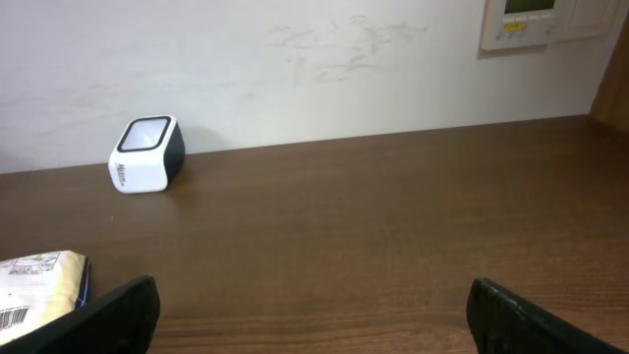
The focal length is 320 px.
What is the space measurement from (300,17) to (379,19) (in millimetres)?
134

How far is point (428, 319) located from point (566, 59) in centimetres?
58.8

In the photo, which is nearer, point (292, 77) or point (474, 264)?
point (474, 264)

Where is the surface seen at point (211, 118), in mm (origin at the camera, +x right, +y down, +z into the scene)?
(-190, -109, 607)

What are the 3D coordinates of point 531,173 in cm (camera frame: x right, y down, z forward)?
(31.9, -0.3, 46.0)

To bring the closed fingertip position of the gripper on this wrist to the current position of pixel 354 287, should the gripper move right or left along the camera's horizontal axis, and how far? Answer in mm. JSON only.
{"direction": "right", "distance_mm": 42}

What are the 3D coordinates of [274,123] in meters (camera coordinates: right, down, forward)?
(-0.072, -0.101, 0.618)

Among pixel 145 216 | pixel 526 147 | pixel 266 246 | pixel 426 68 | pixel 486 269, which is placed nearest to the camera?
pixel 486 269

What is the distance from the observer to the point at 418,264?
1.081 feet

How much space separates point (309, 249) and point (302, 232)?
0.106 feet

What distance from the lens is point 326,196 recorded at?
1.501 ft

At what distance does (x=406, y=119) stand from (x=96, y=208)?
557 mm

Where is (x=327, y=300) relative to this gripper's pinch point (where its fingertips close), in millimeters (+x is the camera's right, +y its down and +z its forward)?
(15, 82, 205)

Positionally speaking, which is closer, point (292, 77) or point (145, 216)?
point (145, 216)

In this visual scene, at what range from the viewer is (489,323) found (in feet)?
0.27

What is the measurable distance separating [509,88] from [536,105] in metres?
0.07

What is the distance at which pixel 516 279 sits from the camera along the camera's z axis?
0.987 feet

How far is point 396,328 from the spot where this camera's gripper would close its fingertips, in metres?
0.21

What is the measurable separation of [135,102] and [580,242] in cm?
69.2

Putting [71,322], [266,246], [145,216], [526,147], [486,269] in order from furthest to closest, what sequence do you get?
[526,147], [145,216], [266,246], [486,269], [71,322]

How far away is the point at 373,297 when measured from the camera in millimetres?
299

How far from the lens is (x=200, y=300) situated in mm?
313

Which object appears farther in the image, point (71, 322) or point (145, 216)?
point (145, 216)

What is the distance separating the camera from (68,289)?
0.957 feet

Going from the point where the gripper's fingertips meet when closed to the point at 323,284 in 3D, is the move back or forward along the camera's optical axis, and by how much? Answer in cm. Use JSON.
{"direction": "forward", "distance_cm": 22.2}

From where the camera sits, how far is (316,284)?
31.7 cm

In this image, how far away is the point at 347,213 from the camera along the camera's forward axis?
16.35 inches
